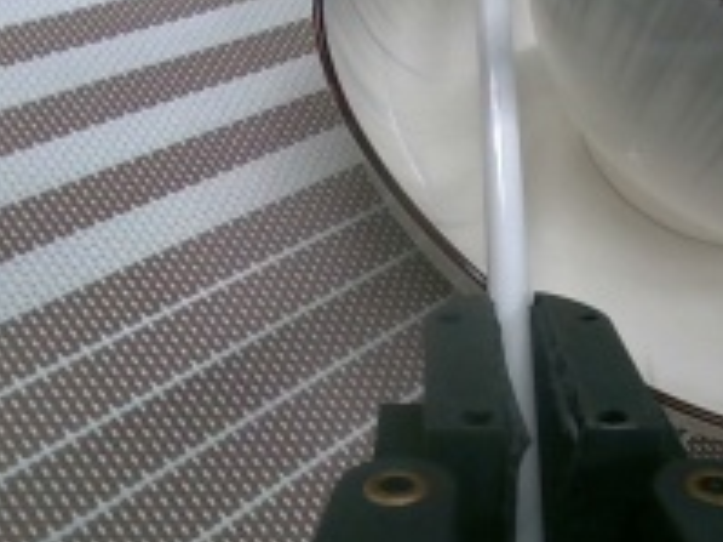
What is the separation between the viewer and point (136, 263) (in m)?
0.150

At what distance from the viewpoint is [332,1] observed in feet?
0.525

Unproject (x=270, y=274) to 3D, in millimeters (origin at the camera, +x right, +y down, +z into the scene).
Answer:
(-17, 1, 154)

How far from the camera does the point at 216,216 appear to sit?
160mm

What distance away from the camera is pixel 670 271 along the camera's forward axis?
167mm

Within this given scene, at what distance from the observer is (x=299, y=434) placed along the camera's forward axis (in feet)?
0.444

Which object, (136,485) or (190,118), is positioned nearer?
(136,485)

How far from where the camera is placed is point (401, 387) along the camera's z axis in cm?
14.5

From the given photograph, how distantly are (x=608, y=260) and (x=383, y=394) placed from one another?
0.197 ft

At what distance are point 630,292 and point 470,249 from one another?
36mm

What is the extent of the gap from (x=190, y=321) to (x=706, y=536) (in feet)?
0.338

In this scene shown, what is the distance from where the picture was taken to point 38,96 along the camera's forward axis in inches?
6.69

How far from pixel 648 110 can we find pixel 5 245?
0.114m

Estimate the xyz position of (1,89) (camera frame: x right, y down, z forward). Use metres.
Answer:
(-0.072, -0.037, 0.169)

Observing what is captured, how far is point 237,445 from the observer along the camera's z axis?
0.434 feet

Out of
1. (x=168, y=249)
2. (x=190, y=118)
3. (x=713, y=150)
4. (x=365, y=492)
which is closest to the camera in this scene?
(x=365, y=492)

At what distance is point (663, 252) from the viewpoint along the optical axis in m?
0.170

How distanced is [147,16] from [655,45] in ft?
0.398

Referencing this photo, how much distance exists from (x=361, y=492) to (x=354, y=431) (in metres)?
0.070

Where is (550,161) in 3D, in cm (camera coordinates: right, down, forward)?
(4.5, -2.5, 18.3)

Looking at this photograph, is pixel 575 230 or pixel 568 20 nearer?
pixel 568 20

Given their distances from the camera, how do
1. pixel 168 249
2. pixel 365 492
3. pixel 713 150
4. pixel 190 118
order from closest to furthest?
pixel 365 492, pixel 713 150, pixel 168 249, pixel 190 118

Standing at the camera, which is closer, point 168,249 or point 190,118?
point 168,249
